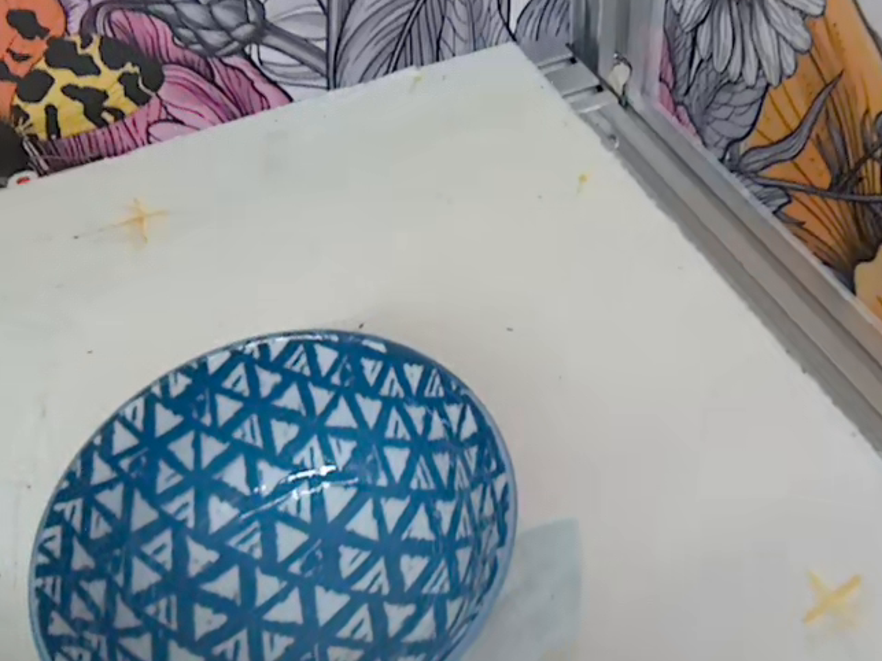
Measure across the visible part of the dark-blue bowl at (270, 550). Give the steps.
Physical size ~ 11.7 cm
Opposite edges: (38, 650), (505, 454)
Size in the image = sqrt((505 - 38)**2 + (650 - 454)**2) = 506 px
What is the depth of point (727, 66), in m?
0.461
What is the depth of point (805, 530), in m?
0.290
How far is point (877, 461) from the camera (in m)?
0.304
